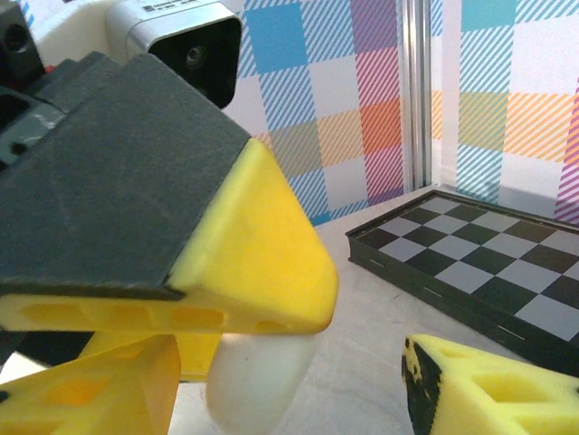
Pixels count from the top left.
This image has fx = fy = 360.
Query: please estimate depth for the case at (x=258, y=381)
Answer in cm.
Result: 7.9 centimetres
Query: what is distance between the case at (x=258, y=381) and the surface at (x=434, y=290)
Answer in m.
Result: 0.330 metres
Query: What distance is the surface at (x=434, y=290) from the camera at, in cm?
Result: 36.5 centimetres
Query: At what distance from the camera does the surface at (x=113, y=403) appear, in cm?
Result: 6.0 centimetres
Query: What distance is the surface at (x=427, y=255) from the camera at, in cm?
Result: 39.7 centimetres
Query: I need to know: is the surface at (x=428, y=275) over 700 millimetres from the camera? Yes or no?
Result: no
